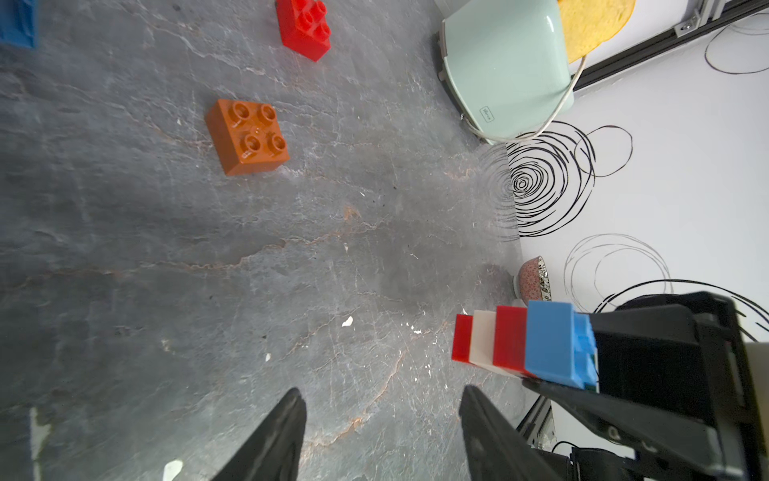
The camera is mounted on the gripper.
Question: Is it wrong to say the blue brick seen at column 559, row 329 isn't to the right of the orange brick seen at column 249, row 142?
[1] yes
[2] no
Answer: 1

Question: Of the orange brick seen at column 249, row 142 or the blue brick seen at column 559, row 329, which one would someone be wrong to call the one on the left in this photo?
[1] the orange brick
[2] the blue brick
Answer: 2

